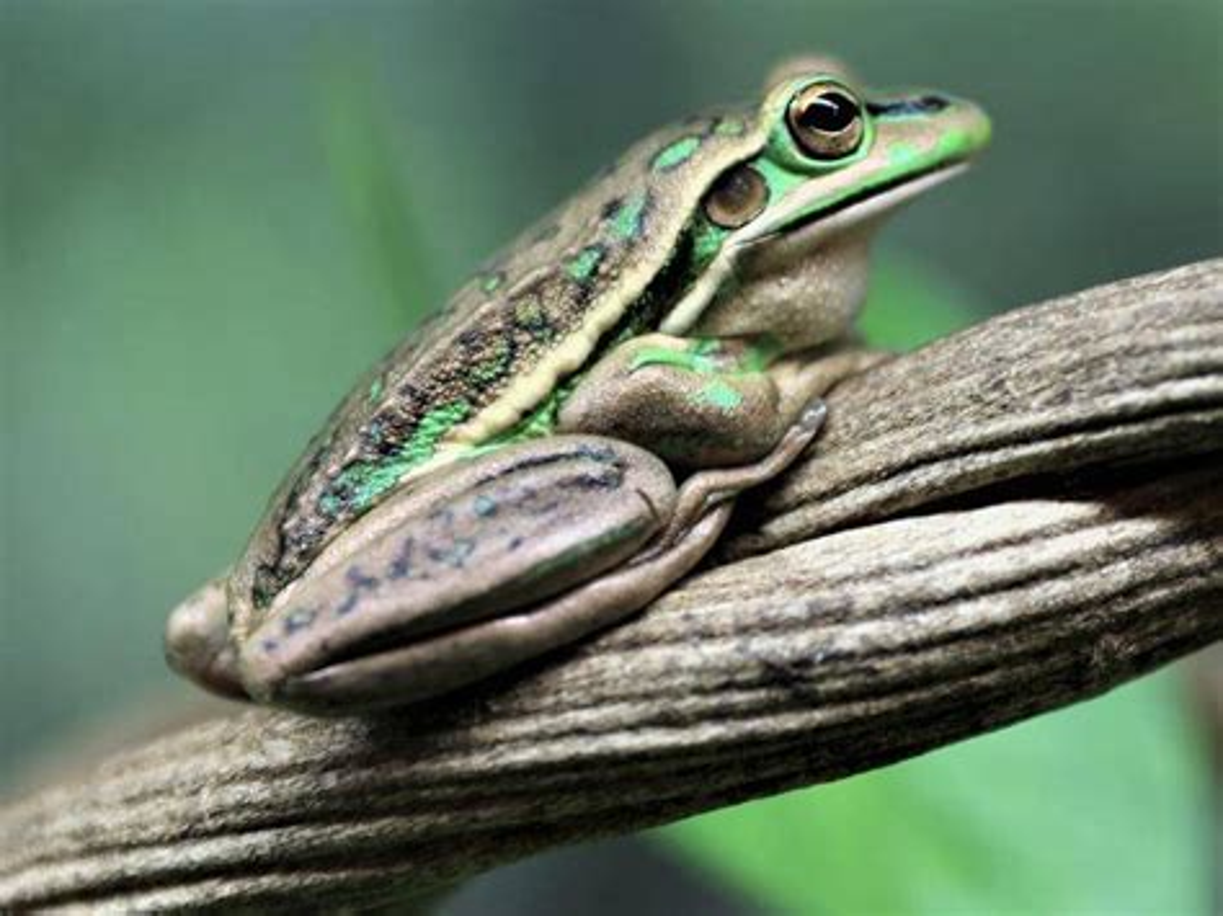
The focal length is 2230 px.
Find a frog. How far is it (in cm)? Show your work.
Location: (576, 406)
Edge pixels: (220, 692), (955, 96)
Apparent size = sqrt((955 - 220)^2 + (692 - 96)^2) = 946 px
Actual size ≈ 7.0 cm
Distance = focal length * actual size / apparent size = 2230 * 7.0 / 946 = 16.5 cm
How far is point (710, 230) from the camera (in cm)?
17.3
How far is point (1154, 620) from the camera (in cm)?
14.1
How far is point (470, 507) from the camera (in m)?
0.153
